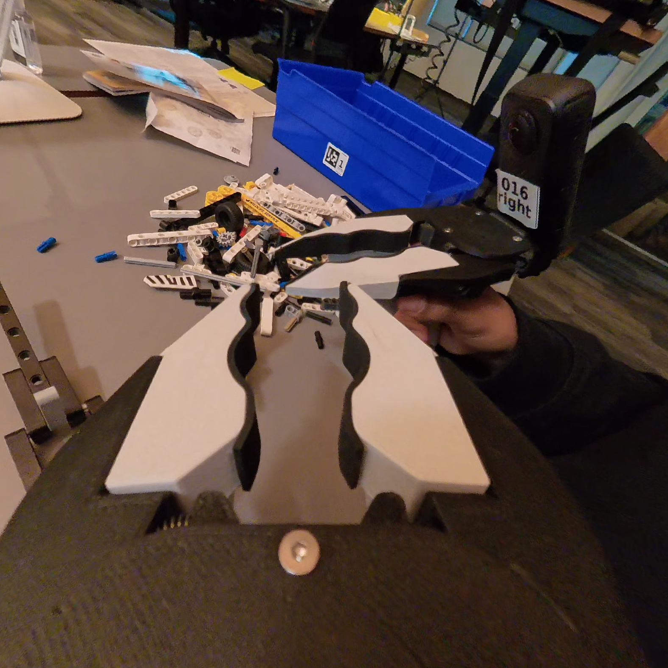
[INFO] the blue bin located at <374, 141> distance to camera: 16.8 inches
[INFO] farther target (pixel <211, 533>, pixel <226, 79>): Pixel <226, 79>
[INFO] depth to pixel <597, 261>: 120.4 inches
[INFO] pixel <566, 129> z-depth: 7.1 inches
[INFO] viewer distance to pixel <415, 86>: 192.7 inches
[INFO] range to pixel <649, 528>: 8.6 inches
